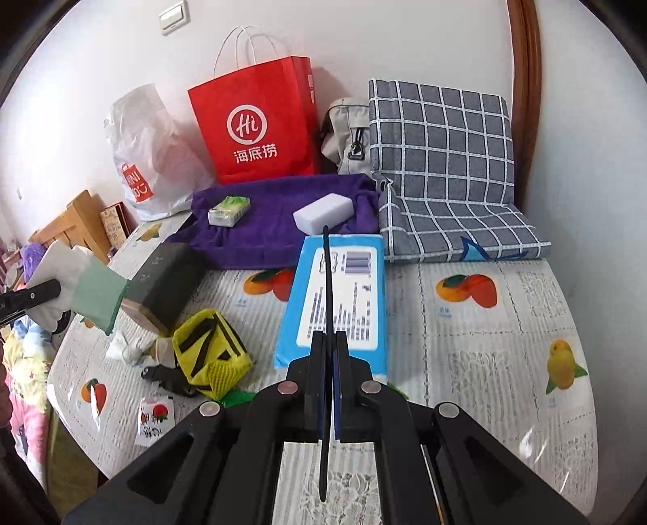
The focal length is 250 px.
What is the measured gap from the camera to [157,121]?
1.117 ft

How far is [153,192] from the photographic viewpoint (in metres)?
0.422

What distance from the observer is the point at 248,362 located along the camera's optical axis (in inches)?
8.65

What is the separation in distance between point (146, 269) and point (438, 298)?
381mm

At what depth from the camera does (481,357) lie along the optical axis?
8.29 inches

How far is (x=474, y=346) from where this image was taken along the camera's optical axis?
0.723ft

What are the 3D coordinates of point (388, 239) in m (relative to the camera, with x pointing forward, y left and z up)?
(0.307, -0.076, 0.045)

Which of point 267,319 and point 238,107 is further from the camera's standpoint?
point 238,107

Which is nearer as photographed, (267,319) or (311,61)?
(267,319)

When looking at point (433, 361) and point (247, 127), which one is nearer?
point (433, 361)

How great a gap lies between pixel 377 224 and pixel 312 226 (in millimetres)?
90

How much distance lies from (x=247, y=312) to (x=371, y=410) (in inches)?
9.78

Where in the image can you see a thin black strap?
(328, 283)

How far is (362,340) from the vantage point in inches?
7.31

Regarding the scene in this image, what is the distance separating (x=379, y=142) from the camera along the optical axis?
338mm

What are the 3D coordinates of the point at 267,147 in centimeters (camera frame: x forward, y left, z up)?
(42.9, 12.1, 24.8)

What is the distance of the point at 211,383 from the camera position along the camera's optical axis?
201mm

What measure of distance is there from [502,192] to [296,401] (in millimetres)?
462
